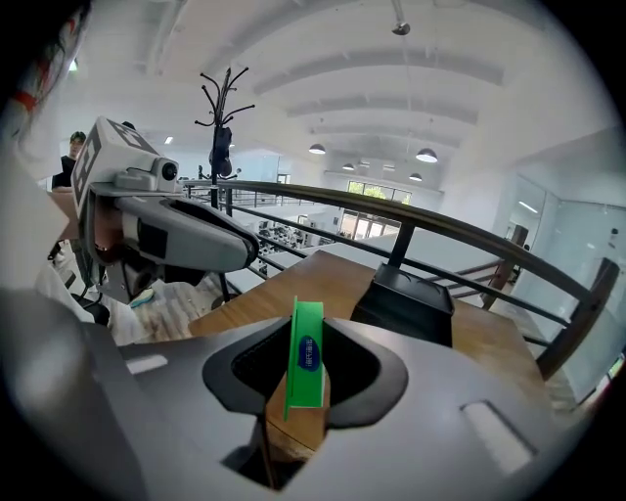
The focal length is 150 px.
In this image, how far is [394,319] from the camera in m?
0.29

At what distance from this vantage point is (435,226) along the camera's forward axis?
0.49m

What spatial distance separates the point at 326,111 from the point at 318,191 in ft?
15.19

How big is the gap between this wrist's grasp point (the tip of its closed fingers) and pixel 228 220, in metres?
0.10

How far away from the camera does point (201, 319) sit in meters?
0.27

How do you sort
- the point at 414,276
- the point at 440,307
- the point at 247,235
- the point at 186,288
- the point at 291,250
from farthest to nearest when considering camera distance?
the point at 186,288 → the point at 291,250 → the point at 414,276 → the point at 440,307 → the point at 247,235

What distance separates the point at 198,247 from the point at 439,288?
592mm

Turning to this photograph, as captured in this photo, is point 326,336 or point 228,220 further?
point 228,220

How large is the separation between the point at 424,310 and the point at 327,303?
0.27 m

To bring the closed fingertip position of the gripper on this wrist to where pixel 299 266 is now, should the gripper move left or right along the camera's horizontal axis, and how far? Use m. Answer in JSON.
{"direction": "left", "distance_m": 0.039}

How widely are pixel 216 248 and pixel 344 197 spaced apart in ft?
2.15

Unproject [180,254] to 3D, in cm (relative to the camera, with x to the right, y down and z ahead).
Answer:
(-8.3, 0.4, 7.5)

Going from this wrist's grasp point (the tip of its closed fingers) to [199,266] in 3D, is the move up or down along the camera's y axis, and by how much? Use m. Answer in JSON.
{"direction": "up", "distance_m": 0.041}

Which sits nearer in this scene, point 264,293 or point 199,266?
point 199,266

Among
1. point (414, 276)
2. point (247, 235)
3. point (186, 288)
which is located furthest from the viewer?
point (186, 288)

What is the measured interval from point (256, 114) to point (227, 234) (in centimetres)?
553.7

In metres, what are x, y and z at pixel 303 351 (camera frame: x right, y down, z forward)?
(-0.006, 0.068, 0.086)

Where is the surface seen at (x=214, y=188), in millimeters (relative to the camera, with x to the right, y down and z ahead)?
(-592, -364, 769)

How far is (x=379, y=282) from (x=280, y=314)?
0.919ft

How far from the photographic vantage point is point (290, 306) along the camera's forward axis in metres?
0.36

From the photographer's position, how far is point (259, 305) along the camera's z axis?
34.3 cm

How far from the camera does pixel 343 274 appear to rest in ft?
1.78

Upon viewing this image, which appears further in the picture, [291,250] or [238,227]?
[291,250]

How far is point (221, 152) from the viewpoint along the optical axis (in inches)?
26.05

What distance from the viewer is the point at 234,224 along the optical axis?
0.12 m

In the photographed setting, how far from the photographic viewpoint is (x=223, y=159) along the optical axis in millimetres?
690

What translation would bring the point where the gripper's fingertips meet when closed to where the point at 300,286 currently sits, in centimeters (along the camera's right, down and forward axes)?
(-2.8, 6.3, 33.7)
